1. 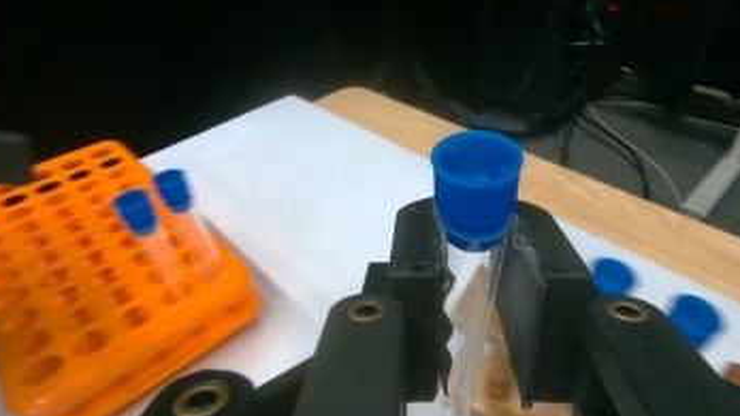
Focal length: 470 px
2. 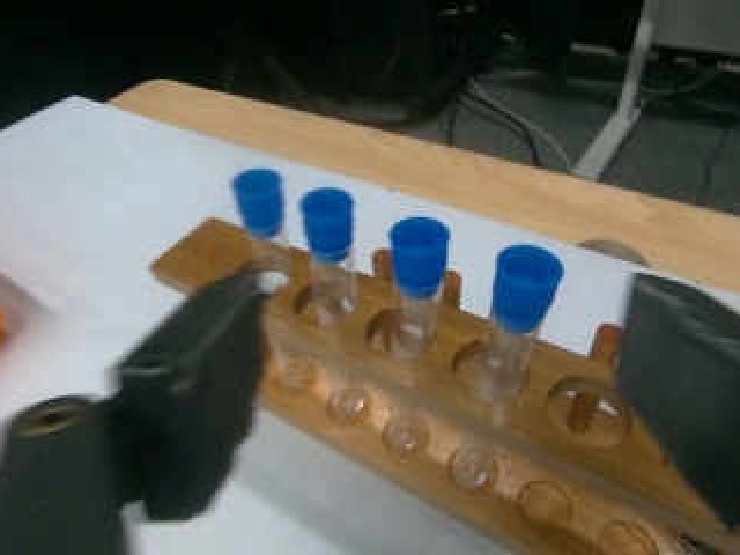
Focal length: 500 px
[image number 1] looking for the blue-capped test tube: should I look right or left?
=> left
